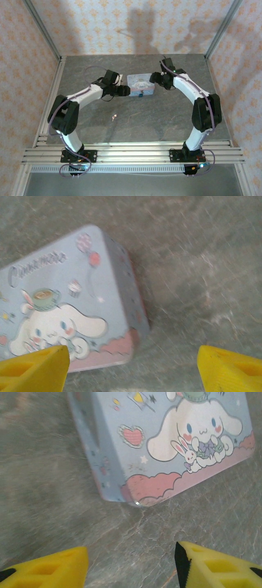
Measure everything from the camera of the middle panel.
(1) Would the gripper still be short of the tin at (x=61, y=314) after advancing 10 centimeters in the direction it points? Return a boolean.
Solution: false
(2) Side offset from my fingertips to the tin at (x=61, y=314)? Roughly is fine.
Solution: left by 7 centimeters
